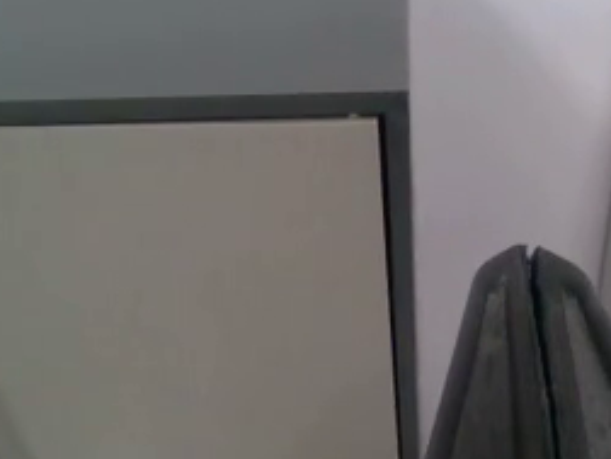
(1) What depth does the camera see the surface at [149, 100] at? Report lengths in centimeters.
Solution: 30.3 centimeters.
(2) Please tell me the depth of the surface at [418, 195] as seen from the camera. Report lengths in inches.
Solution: 24.3 inches.
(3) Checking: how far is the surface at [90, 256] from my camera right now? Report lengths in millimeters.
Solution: 343 millimeters.
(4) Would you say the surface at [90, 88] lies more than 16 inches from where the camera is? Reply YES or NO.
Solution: NO.
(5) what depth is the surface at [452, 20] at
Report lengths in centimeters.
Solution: 54.0 centimeters.
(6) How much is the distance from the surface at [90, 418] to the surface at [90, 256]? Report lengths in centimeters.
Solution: 9.8 centimeters.
